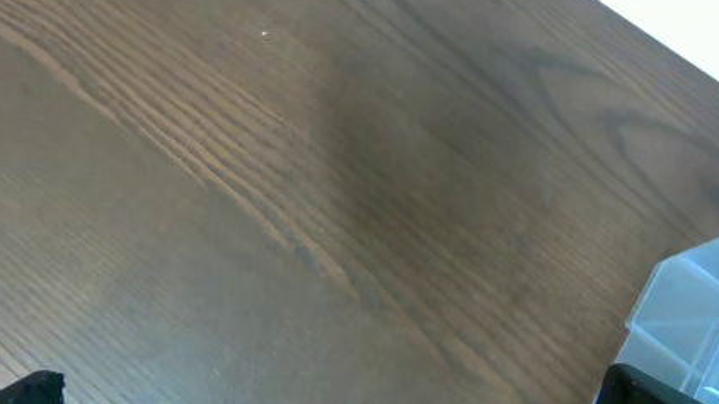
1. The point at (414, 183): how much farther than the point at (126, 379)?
Just about 7.6 cm.
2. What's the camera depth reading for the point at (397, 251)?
I'd estimate 41.3 cm.
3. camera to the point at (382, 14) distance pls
Maybe 46.7 cm.
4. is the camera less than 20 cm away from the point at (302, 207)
No
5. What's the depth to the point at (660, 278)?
It's roughly 43.8 cm from the lens.
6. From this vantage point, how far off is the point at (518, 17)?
Around 49.1 cm.
